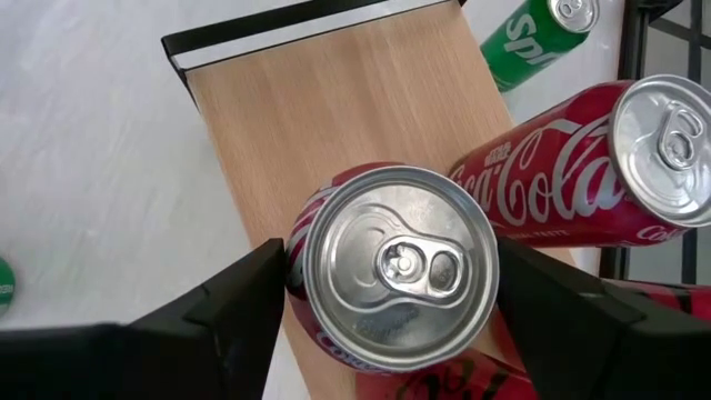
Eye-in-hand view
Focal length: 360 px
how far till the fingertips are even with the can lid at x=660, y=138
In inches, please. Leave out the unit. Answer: 1.2
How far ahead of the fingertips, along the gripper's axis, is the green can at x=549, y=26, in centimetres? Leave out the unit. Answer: 25.2
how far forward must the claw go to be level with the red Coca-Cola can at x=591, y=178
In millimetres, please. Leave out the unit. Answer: 24
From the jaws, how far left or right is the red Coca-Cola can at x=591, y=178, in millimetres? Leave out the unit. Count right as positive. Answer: 73
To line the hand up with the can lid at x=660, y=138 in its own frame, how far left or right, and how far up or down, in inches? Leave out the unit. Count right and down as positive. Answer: (3.9, -1.2)
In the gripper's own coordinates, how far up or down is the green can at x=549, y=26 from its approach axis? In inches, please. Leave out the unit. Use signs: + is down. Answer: -3.5
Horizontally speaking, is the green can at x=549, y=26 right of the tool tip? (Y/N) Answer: Y
